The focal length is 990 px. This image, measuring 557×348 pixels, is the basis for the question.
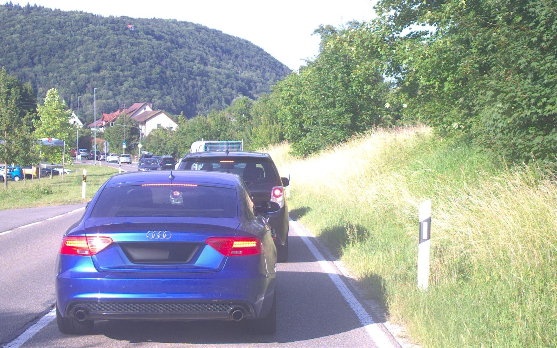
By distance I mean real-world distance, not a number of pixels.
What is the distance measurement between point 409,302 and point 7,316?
12.9 feet

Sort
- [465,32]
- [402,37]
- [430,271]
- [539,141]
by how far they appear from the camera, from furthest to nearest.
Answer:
[402,37]
[465,32]
[539,141]
[430,271]

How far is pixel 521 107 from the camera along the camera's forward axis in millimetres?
19687

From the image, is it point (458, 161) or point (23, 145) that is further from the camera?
point (23, 145)

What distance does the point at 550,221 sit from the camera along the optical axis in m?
13.2

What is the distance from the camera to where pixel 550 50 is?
820 inches

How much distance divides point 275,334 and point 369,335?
0.91 metres

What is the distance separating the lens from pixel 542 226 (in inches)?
480

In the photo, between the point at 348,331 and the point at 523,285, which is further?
the point at 523,285

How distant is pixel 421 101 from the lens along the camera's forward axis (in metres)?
29.5

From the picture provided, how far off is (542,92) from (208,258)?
41.6ft

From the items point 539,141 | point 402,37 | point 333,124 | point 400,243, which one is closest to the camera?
point 400,243

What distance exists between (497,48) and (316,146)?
148 feet

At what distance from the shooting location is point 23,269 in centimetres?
1320

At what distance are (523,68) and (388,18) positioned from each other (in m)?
7.16

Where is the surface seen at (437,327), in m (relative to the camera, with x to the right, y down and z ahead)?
(1.37, 1.33, 8.44)

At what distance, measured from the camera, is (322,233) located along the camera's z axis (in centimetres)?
2001

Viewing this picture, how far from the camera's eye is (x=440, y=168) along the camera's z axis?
88.3ft

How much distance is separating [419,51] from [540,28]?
4.14m

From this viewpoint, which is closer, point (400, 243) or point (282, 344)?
point (282, 344)

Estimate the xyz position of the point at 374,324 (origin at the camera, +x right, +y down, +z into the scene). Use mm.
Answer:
(910, 1419, 9203)

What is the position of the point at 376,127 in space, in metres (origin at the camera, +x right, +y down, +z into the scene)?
(5.90, -2.52, 58.54)

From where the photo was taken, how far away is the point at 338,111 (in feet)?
190
